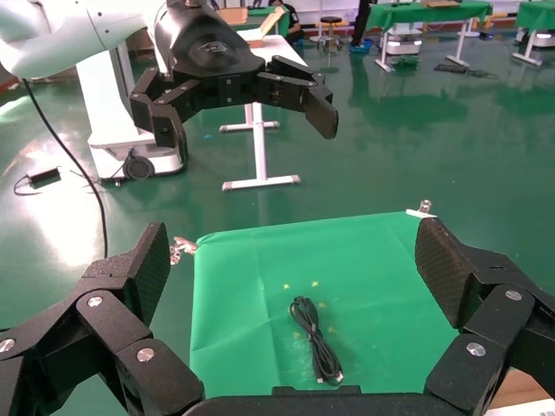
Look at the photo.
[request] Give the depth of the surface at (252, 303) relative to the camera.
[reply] approx. 0.76 metres
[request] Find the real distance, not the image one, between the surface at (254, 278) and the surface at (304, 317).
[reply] approx. 0.15 metres
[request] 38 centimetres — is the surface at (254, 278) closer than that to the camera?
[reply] no
